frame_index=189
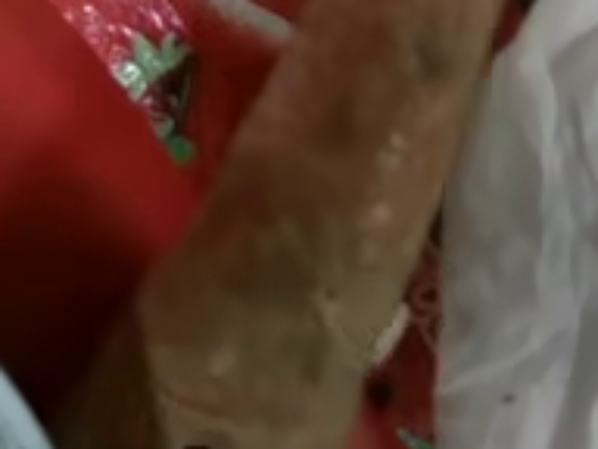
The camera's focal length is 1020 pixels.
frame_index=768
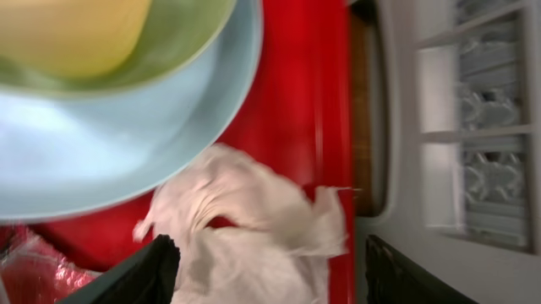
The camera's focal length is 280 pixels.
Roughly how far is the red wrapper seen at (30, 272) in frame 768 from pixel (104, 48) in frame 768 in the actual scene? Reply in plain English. My estimate is 95 mm.
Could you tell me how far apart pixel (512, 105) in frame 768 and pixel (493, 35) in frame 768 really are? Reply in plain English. Somewhere around 34 mm.
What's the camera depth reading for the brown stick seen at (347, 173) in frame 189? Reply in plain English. About 107 mm.
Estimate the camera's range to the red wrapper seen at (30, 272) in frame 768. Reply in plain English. 111 mm or so.
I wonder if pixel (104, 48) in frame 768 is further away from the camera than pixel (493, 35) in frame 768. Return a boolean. false
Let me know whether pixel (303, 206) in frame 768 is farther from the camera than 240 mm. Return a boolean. false
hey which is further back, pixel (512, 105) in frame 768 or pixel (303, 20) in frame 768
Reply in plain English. Probably pixel (303, 20) in frame 768.
